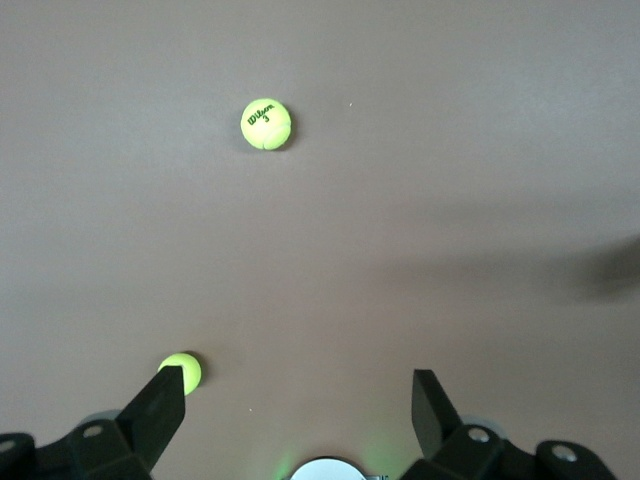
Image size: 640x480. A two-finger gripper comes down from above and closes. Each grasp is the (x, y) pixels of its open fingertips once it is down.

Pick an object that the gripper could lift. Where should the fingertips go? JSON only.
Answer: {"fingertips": [[254, 153], [279, 95]]}

